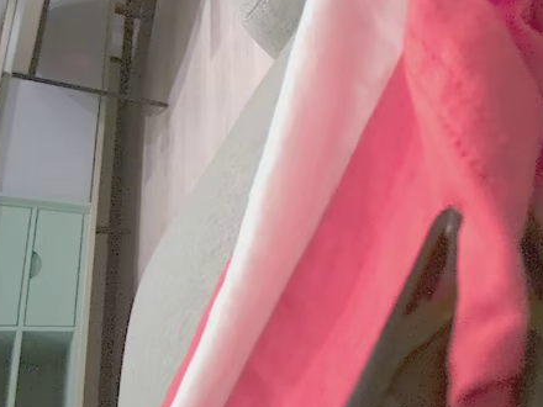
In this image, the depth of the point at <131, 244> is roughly 2.5 meters.
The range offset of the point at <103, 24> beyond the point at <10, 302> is 0.6 meters.
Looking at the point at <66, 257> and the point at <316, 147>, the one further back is the point at <66, 257>.
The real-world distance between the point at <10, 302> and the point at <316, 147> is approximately 2.1 meters.
